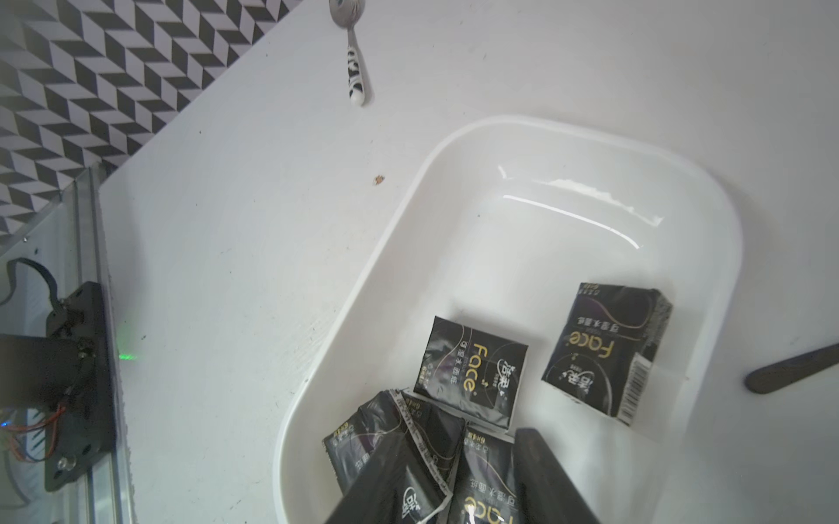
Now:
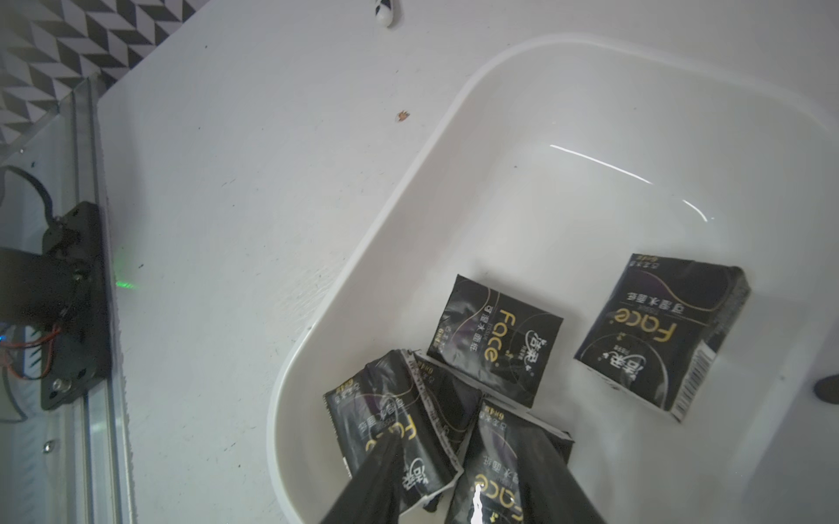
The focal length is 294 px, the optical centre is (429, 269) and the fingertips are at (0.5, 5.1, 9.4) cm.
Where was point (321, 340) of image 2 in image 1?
[317, 390]
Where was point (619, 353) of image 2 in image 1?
[574, 371]
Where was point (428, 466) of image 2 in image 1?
[419, 494]
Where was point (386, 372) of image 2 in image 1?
[377, 412]
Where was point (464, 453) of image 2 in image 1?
[454, 479]
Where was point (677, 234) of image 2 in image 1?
[615, 261]
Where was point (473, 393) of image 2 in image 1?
[457, 422]
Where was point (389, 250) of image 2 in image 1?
[372, 302]
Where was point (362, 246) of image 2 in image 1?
[348, 302]
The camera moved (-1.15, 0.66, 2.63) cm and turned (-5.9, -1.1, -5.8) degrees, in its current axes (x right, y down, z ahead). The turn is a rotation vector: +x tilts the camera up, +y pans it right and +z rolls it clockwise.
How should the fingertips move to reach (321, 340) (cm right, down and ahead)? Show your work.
Same point in image 1: (317, 390)
Lens distortion: small
With the camera's turn undone = (317, 390) rotated by (5.9, 1.1, 5.8) degrees = (317, 344)
Shift in x = 317 - 321 = -4 px, too small to triangulate
Depth ≈ 15.1 cm
Right of the camera ≈ -5.6 cm
Down from the camera ≈ 3.4 cm
From the fingertips = (right, down, depth) - fingertips = (-5.6, 3.4, 15.1) - (0.5, 5.1, 9.4) = (-6.1, -1.7, 5.7) cm
Between the fingers? no
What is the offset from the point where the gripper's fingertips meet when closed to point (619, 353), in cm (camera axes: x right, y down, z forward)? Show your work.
Same point in image 1: (574, 371)
Lens distortion: small
With the camera's turn undone = (574, 371) rotated by (5.9, 1.1, 5.8) degrees = (567, 353)
Shift in x = 567 - 619 = -52 px
Pixels from centre = 567 - 429 = 138 px
Depth = (focal length × move right - pixels from centre × move ahead) / shift = (294 × (-1.15) - 138 × 2.63) / (-52) = (-338.1 - 362.94) / (-52) = -701.04 / (-52) = 13.5 cm
Right of the camera ≈ 8.7 cm
Down from the camera ≈ 3.6 cm
From the fingertips = (right, down, depth) - fingertips = (8.7, 3.6, 13.5) - (0.5, 5.1, 9.4) = (8.2, -1.5, 4.1) cm
Between the fingers? no
